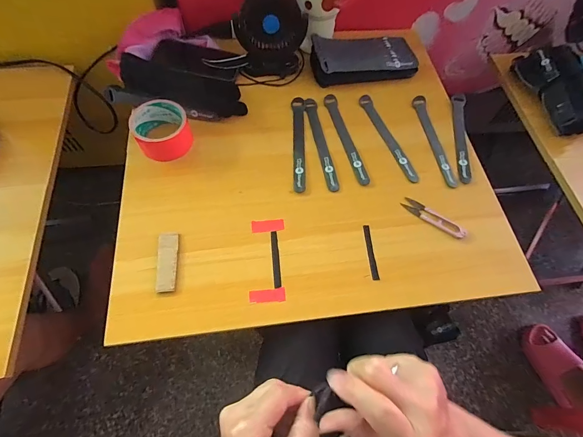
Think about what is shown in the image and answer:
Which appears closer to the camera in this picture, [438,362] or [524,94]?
[524,94]

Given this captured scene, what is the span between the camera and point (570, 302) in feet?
3.748

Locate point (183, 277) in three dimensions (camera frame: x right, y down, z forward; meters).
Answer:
(-0.149, 0.081, 0.429)

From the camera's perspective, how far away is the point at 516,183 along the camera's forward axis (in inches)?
45.92

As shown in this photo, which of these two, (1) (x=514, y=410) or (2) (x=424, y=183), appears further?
(1) (x=514, y=410)

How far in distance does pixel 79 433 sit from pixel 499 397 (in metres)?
1.162

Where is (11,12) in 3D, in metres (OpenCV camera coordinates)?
(-0.530, -0.391, 0.591)

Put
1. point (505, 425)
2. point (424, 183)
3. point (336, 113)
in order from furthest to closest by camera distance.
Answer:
point (505, 425) > point (336, 113) > point (424, 183)

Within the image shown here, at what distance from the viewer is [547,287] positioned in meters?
1.197

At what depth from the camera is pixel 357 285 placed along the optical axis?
440 mm

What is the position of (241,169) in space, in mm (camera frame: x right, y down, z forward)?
(-84, -81, 521)

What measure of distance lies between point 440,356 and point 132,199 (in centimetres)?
95.1

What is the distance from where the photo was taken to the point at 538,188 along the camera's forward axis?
3.587 feet

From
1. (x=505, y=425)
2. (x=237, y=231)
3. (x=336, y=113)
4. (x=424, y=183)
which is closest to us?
(x=237, y=231)

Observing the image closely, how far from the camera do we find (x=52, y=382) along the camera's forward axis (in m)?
0.880

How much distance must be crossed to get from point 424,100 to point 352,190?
0.817 feet

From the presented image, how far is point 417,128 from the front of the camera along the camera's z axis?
1.890 ft

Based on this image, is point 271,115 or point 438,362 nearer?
point 271,115

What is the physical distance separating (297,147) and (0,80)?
66.7cm

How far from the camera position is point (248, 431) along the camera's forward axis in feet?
0.764

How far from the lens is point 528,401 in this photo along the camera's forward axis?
91.1 cm

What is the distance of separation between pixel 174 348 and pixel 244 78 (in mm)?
754

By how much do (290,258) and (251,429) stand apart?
0.789ft
